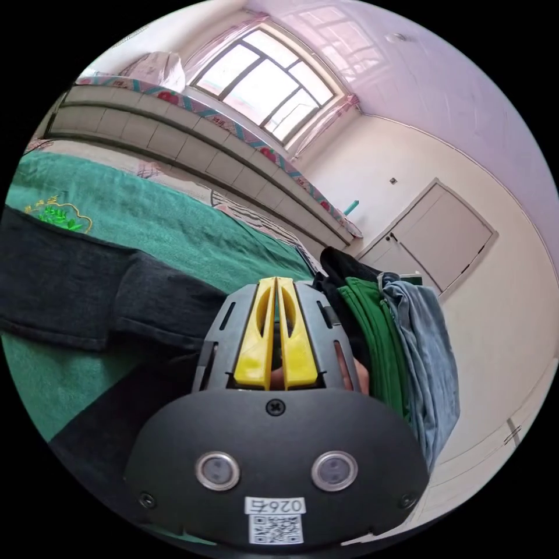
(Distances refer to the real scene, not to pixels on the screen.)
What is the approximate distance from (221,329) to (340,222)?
201.1cm

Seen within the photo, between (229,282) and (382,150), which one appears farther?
(382,150)

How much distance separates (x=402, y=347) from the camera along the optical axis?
7.03 inches

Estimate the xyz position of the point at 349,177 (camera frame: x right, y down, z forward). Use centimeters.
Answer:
(111.0, -170.1, 219.6)

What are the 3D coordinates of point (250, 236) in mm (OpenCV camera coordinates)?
(-93, -143, 482)

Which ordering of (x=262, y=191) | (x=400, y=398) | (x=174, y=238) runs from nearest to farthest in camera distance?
(x=400, y=398), (x=174, y=238), (x=262, y=191)

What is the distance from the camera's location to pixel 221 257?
1.157 feet

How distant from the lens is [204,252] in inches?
12.82

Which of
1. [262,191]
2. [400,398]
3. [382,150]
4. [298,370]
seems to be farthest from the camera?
[382,150]

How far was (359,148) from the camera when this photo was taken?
6.772 feet

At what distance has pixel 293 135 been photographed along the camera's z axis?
7.978ft

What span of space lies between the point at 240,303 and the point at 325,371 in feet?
0.193

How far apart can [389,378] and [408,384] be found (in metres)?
0.035

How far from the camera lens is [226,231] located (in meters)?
0.417

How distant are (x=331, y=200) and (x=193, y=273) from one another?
106.26 inches

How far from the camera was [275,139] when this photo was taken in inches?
94.54

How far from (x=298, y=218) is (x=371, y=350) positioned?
4.989 ft

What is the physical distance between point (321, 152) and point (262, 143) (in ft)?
8.520

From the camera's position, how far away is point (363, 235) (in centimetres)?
204.4

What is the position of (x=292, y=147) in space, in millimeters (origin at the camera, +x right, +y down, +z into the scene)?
(215, -2605, 2521)

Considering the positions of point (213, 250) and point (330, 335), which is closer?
point (330, 335)

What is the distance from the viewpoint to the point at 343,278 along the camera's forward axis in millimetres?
283
